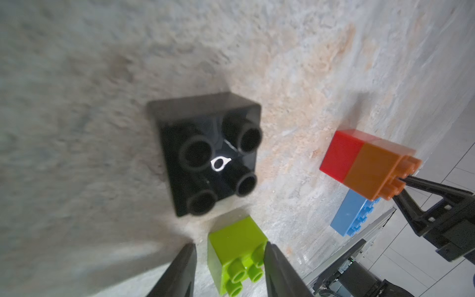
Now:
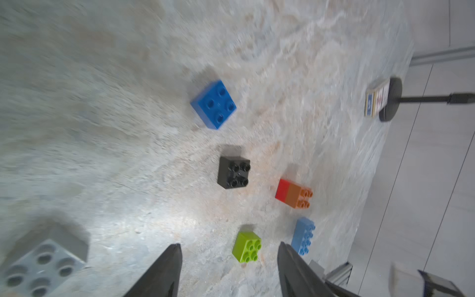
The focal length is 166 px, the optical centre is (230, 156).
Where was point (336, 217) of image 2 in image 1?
hidden
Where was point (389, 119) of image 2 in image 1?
out of view
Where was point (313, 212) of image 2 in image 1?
hidden
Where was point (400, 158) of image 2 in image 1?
out of view
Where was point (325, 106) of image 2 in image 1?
out of view
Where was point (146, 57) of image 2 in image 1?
out of view
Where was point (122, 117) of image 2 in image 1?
out of view
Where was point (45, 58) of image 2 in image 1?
out of view
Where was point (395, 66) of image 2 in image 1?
out of view
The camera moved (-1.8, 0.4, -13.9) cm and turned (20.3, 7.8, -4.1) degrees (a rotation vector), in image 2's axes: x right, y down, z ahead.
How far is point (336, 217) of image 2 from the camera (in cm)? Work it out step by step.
In image 1: hidden, so can't triangulate
Depth by eye: about 44.4 cm
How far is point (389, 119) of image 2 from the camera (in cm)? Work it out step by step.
In image 1: out of view, so can't triangulate
Depth by eye: about 48.1 cm
